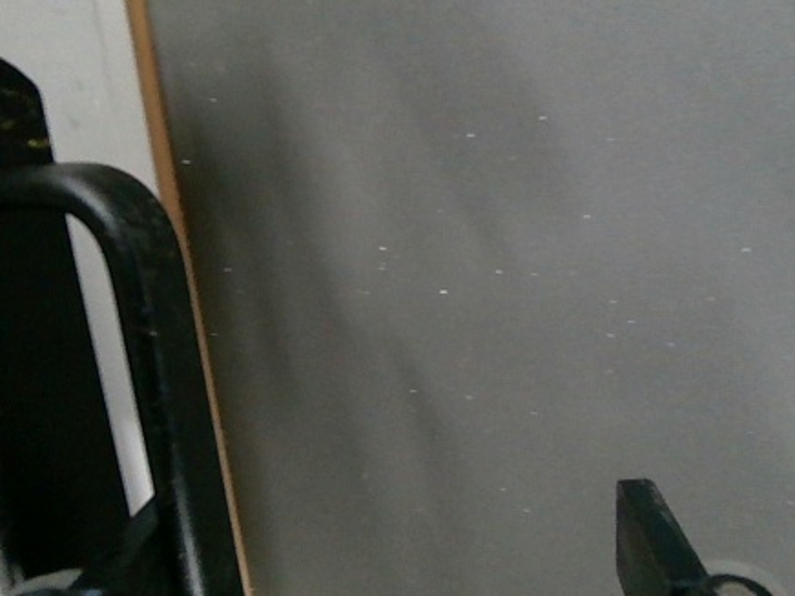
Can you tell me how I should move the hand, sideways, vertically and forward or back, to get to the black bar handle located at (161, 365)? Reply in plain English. Approximately 0.040 metres left, 0.048 metres up and 0.041 metres back.
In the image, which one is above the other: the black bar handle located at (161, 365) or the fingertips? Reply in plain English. In the image, the black bar handle located at (161, 365) is above the fingertips.
